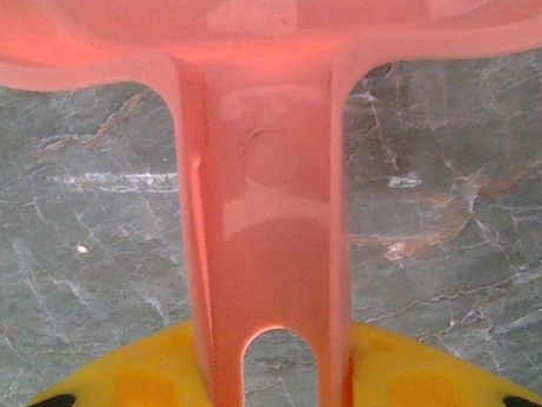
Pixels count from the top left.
Q: What depth would a depth sensor at the camera report for pixel x=110, y=254?
A: About 5.8 inches
Q: Quick one: depth of pixel x=65, y=271?
A: About 6.0 inches
Q: how far away is pixel x=36, y=359 from the camera in this shot
A: About 6.8 inches
Q: Say how much deeper pixel x=104, y=302 sits than pixel x=20, y=24.
A: About 2.4 inches
Q: 2.3 inches — is pixel x=333, y=389 closer than that to the camera? (Y/N)
A: N
